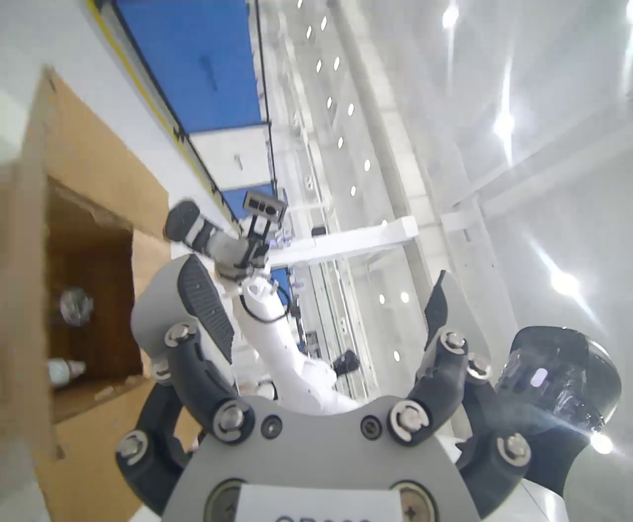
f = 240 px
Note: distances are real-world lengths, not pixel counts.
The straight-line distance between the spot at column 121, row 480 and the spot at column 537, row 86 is 4.5 m.
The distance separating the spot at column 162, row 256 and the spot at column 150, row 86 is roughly 2.8 m.
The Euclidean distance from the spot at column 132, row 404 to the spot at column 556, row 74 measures 4.3 m.
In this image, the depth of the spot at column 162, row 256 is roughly 0.4 m.
